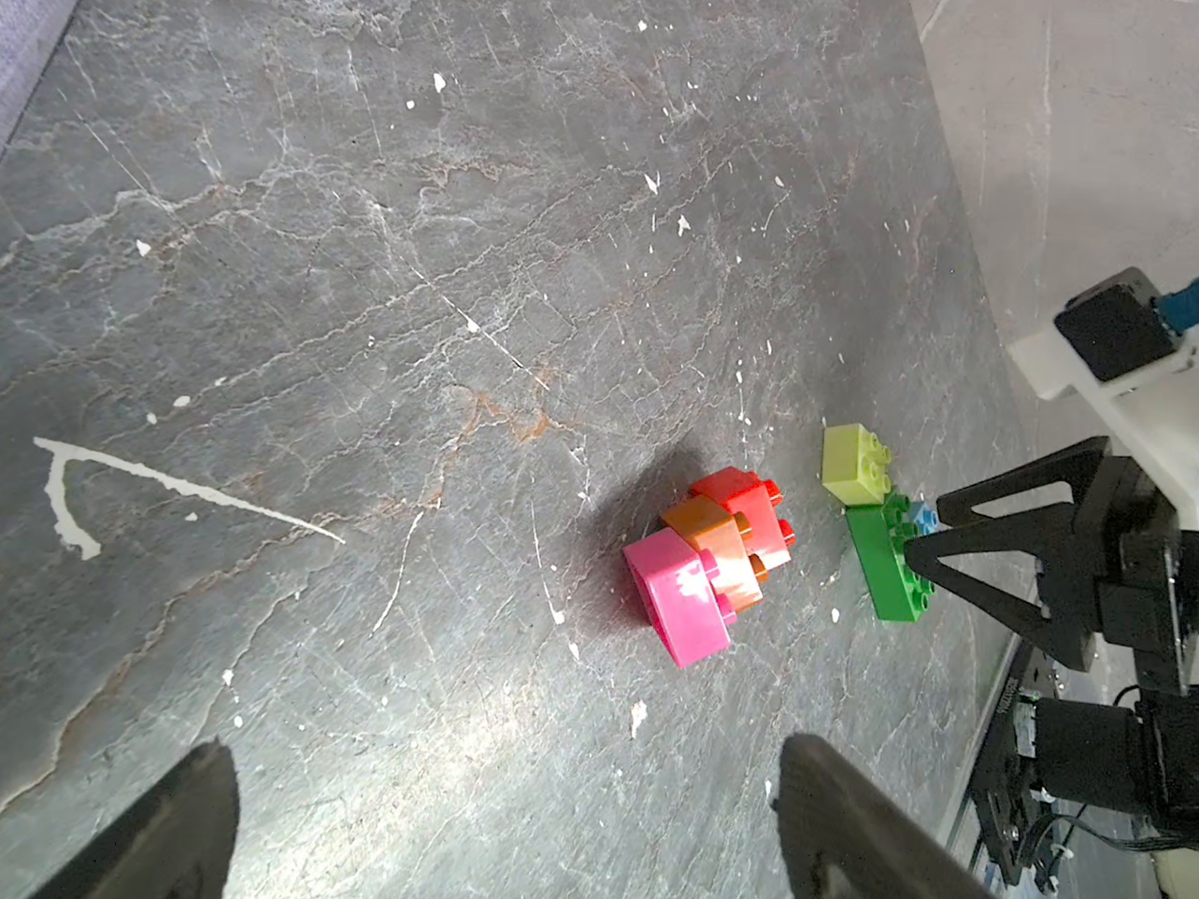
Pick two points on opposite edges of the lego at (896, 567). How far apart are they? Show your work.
Real span ≈ 6.5 cm
Endpoints: (876, 506), (914, 620)
Span in the image = √((914 − 876)² + (620 − 506)²) = 120 px
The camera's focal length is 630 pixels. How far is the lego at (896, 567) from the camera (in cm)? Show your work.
Distance = focal length × real span ÷ span in the image = 630 × 6.5 ÷ 120 = 34.1 cm
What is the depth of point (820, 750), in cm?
9.1
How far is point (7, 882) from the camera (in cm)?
11.5
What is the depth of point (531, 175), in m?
0.229
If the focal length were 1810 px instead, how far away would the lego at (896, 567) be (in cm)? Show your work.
Distance = focal length × real span ÷ span in the image = 1810 × 6.5 ÷ 120 = 98.0 cm
